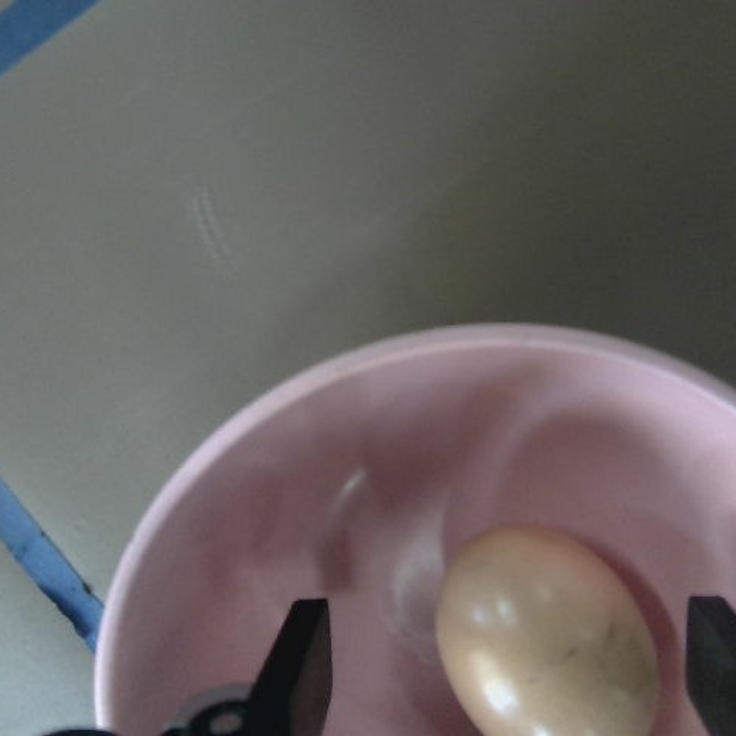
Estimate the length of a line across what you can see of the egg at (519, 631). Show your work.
Real size ≈ 4.5 cm
Edges: (436, 631), (649, 631)
Size in pixels = 649 - 436 = 213 px
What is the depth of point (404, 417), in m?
0.161
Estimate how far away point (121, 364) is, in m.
0.163
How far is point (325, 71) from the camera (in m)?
0.152
